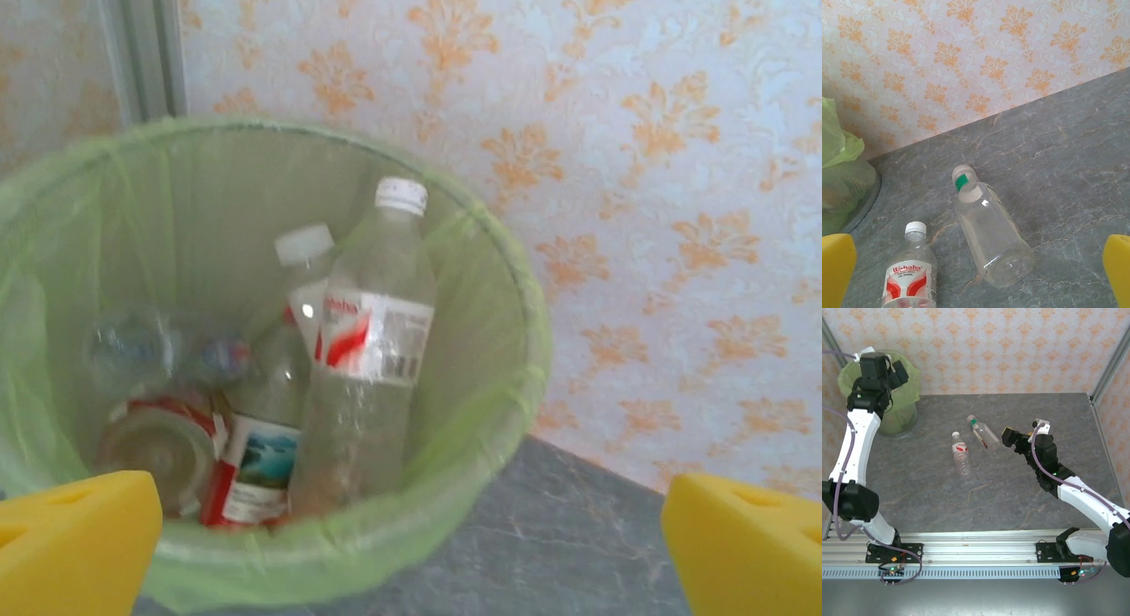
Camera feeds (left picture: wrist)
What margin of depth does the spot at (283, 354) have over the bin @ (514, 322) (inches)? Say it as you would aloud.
five inches
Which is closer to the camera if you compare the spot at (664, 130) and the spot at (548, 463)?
the spot at (664, 130)
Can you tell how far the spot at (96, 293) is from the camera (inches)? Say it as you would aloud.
eleven inches
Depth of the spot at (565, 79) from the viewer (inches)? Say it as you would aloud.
twelve inches
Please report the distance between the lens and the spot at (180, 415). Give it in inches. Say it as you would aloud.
twelve inches
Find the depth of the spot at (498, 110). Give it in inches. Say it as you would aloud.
thirteen inches
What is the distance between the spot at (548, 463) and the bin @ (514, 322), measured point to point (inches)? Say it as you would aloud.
twelve inches
